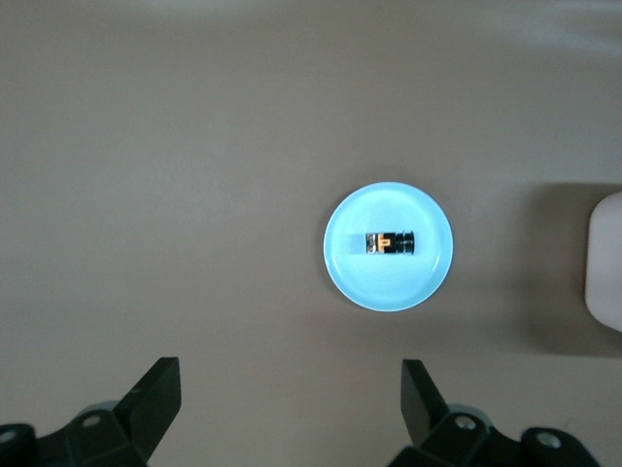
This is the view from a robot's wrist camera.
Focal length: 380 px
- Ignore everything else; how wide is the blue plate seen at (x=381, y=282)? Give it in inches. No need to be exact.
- My estimate is 7 inches.
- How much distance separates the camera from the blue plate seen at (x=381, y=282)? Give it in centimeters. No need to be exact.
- I'd estimate 56 centimeters.
